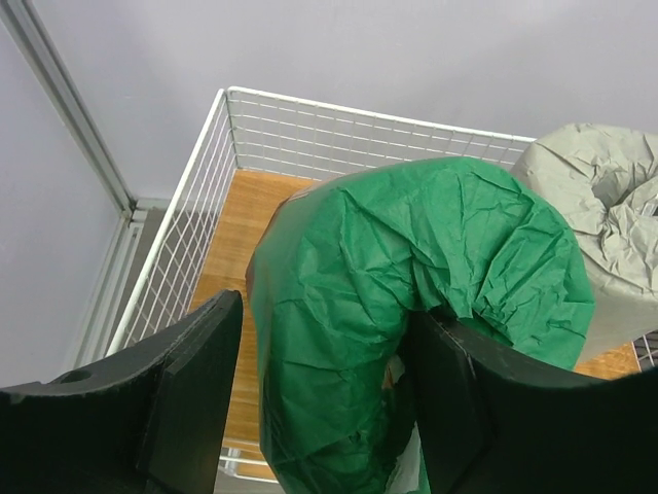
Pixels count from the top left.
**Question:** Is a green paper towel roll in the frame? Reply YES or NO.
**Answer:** YES

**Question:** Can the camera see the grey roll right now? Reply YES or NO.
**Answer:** YES

